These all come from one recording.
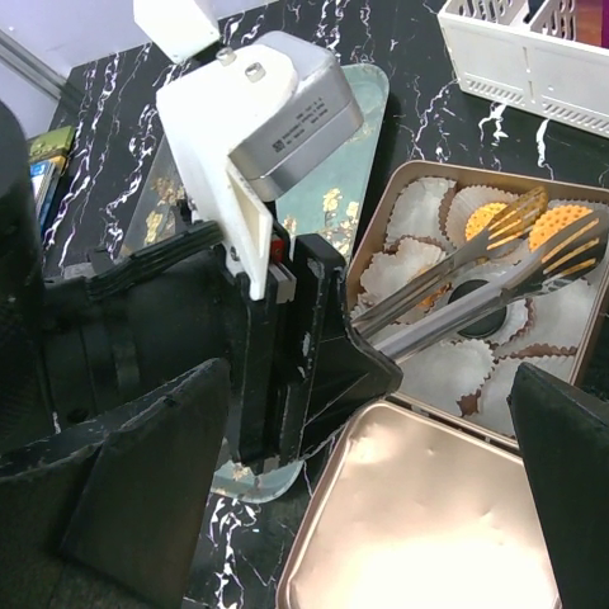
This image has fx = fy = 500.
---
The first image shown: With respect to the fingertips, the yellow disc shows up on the right side of the frame.
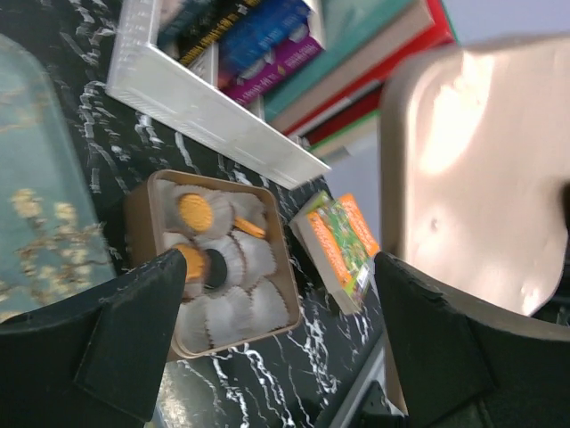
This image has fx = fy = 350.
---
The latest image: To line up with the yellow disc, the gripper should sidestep left.
